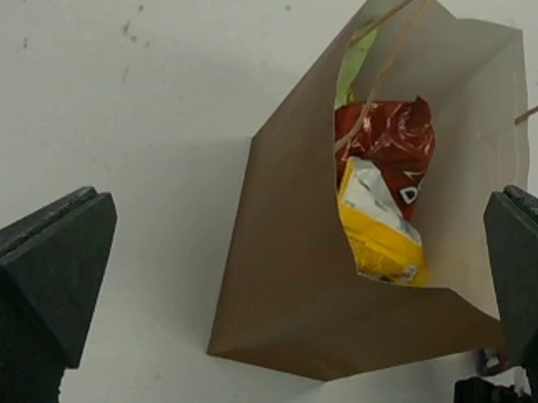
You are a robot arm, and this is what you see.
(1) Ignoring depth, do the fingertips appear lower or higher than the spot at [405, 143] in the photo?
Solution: Lower.
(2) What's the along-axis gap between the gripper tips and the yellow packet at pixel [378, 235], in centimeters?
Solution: 14.9 cm.
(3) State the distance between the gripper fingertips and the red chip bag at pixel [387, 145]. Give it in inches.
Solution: 11.7 in.
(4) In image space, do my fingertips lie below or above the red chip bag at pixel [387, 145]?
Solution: Below.
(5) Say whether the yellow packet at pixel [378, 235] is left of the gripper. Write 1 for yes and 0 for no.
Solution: 0
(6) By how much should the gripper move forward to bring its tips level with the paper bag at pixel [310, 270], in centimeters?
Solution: 10.1 cm.
